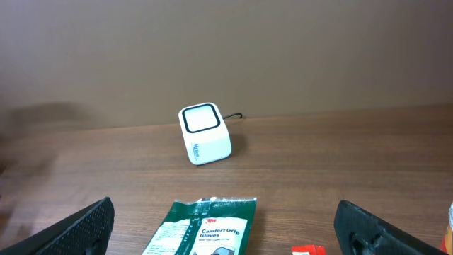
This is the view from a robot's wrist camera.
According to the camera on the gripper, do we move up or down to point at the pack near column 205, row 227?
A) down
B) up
A) down
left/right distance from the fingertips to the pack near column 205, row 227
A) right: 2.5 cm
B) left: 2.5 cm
B) left: 2.5 cm
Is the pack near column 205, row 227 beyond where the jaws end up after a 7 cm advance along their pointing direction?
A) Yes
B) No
A) Yes
